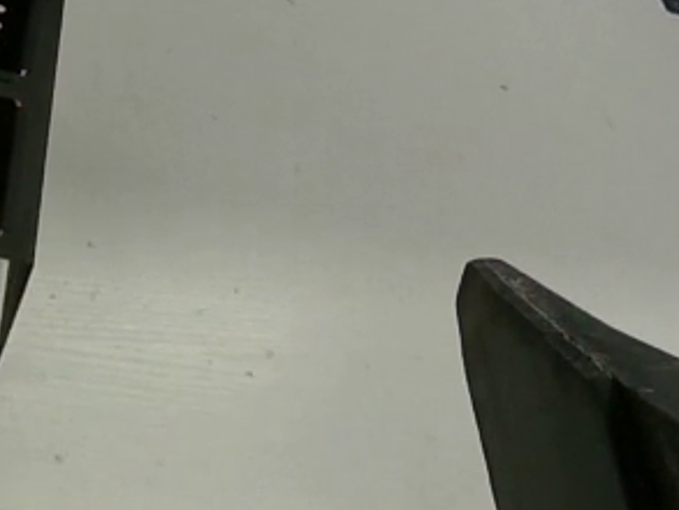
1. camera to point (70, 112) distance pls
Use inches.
22.9 inches.
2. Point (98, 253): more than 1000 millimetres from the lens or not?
No.
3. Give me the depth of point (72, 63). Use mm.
605 millimetres.
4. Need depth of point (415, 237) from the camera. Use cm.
66.3 centimetres.
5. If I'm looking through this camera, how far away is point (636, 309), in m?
0.729 metres.
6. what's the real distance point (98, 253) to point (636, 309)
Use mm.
418 millimetres.
